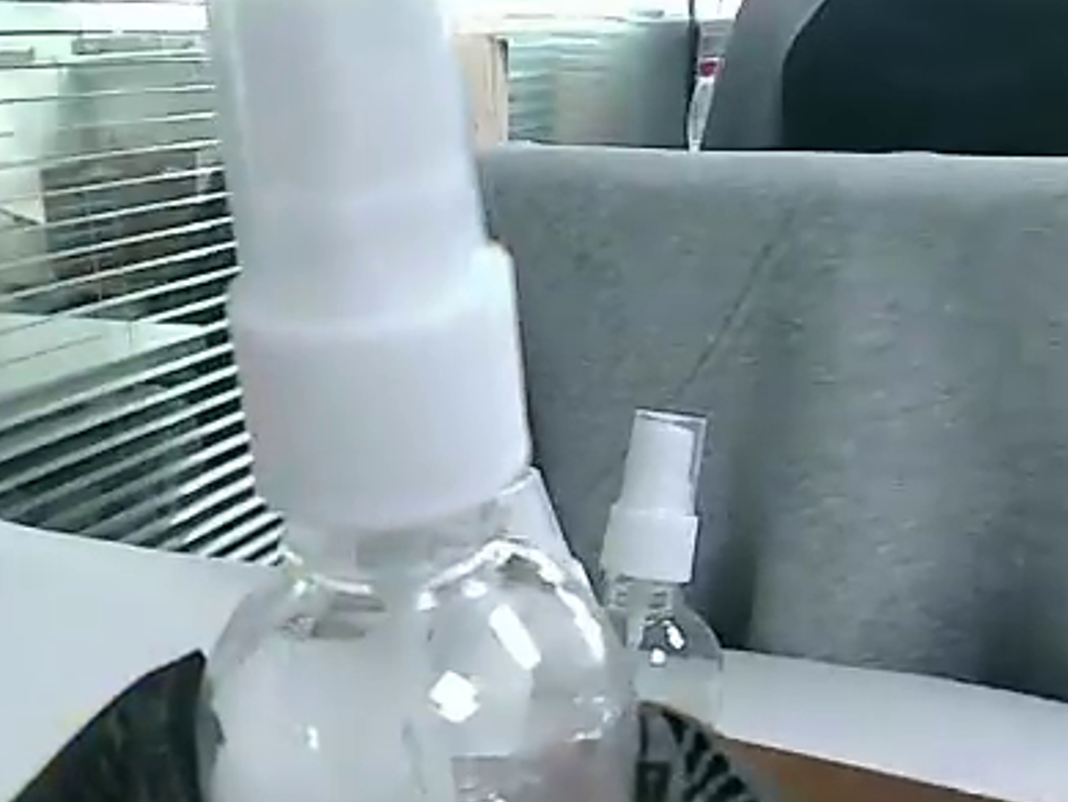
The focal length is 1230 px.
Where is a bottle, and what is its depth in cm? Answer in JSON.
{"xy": [649, 539], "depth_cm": 30.3}
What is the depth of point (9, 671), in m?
0.56
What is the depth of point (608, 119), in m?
1.84
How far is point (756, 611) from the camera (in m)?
0.50
